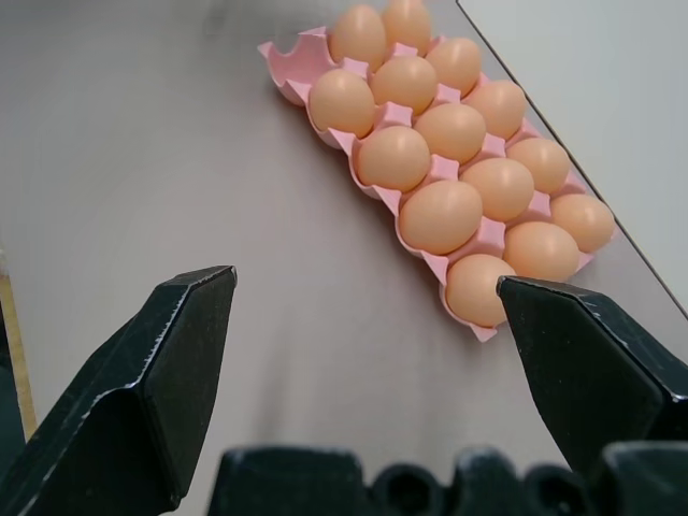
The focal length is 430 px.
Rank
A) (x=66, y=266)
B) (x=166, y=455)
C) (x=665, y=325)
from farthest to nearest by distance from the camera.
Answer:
(x=665, y=325)
(x=66, y=266)
(x=166, y=455)

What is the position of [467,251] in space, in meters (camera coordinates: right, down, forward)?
(0.072, -0.003, 0.238)

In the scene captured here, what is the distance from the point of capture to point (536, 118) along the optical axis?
34.5cm

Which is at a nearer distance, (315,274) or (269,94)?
(315,274)

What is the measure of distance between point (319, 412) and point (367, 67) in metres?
0.215

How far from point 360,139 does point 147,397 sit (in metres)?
0.227

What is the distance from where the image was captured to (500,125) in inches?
10.94

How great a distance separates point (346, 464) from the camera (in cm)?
5.1

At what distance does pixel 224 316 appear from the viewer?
0.093m

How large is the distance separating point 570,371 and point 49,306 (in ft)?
0.720

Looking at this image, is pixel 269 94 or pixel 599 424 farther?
pixel 269 94

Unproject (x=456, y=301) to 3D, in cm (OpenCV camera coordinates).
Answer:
(6.1, 2.3, 22.1)

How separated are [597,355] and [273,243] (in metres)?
0.191

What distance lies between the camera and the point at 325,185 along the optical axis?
270mm

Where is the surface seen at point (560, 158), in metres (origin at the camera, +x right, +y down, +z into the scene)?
(0.139, -0.061, 0.264)

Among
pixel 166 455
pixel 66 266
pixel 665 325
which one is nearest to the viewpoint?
pixel 166 455

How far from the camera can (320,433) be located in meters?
0.199

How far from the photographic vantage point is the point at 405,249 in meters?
0.262

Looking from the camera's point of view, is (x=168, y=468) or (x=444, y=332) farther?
(x=444, y=332)

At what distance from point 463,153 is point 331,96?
85 mm

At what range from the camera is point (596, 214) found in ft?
0.836

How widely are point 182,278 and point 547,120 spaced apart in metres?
0.354

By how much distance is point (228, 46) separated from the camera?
0.986 feet
